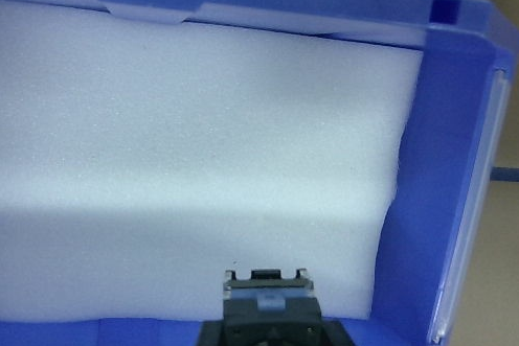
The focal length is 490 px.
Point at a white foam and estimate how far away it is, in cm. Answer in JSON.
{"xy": [117, 161], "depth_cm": 26.4}
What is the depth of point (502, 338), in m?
0.381
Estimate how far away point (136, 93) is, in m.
0.255
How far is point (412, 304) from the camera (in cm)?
29.0
